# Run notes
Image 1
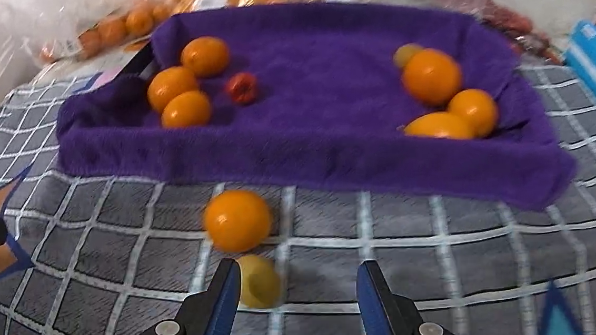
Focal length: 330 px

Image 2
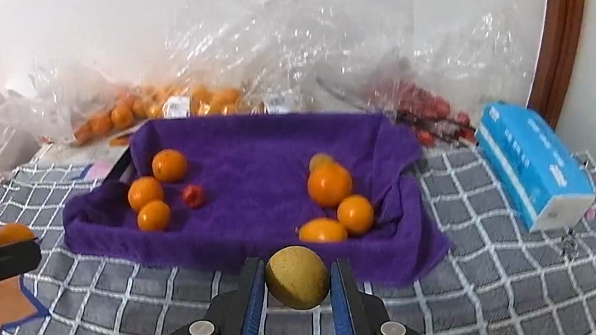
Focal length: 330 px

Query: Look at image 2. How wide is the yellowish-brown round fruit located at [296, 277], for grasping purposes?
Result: 2.5 cm
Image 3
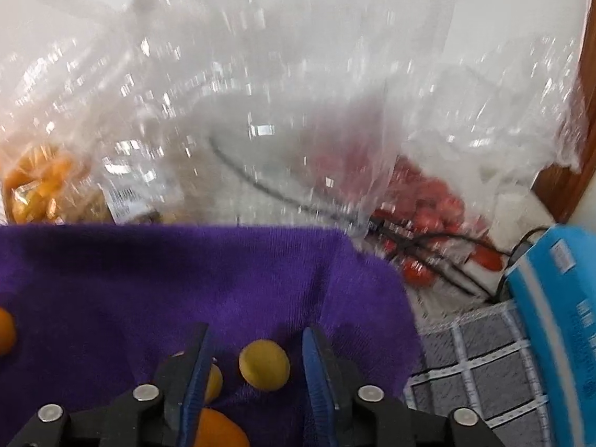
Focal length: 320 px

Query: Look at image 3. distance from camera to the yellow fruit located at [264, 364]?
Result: 14.1 cm
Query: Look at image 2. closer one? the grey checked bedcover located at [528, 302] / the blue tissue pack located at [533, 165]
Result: The grey checked bedcover
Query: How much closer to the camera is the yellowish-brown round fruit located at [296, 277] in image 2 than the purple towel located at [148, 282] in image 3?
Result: 7.8 cm
